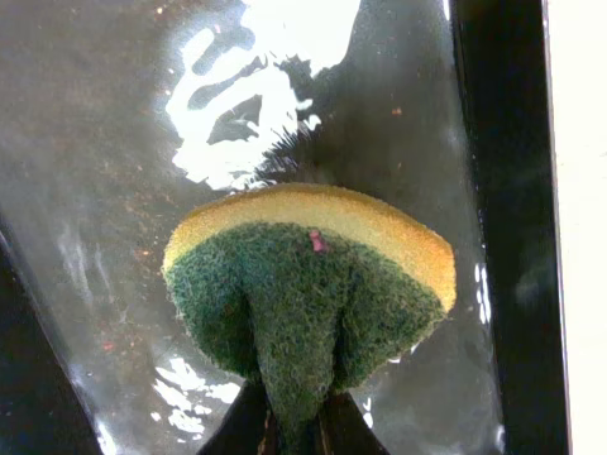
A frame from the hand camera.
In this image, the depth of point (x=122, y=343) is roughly 16.5 cm.
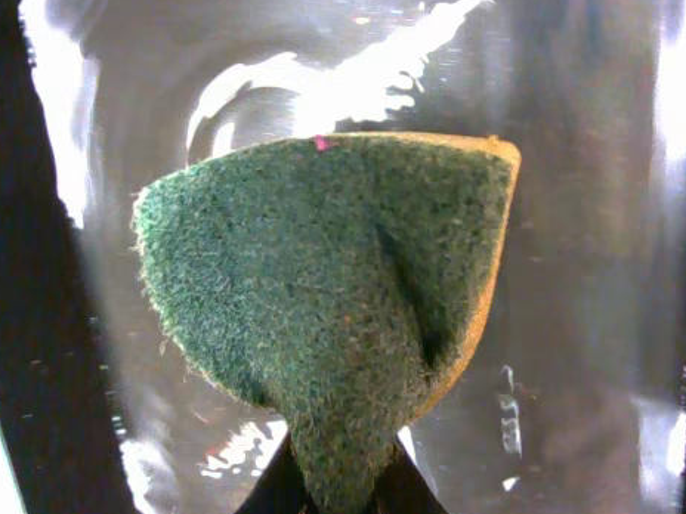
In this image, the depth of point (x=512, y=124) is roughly 12.5 cm.
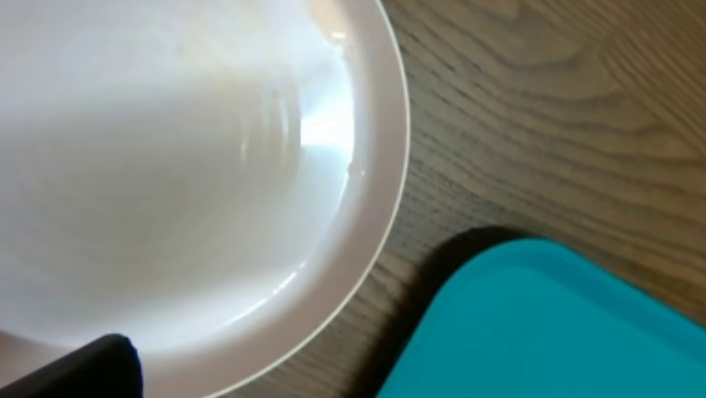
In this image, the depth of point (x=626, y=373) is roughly 30.2 cm.
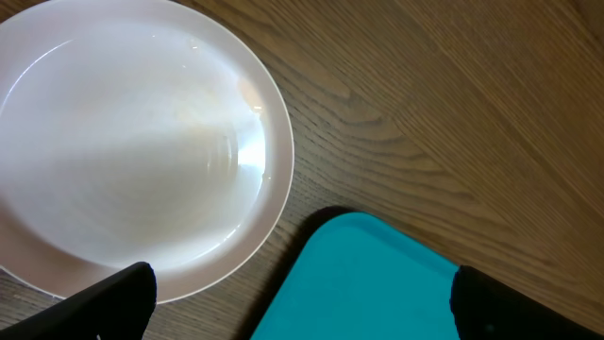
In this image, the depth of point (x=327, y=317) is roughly 28.1 cm.
